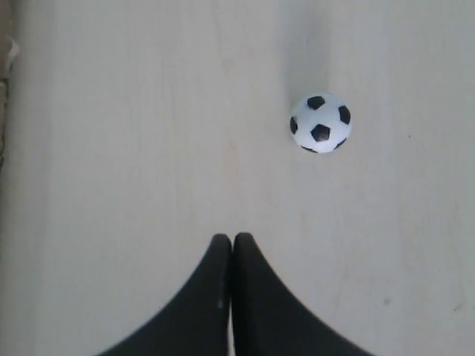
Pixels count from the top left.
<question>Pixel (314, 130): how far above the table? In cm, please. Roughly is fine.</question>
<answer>3 centimetres</answer>
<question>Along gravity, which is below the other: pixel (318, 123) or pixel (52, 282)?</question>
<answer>Pixel (52, 282)</answer>
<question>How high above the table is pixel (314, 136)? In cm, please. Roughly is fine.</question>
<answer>3 centimetres</answer>
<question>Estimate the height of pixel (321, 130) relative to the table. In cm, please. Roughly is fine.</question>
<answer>3 centimetres</answer>
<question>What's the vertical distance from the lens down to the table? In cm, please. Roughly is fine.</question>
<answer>22 centimetres</answer>
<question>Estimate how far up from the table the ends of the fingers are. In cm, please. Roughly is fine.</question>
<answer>10 centimetres</answer>
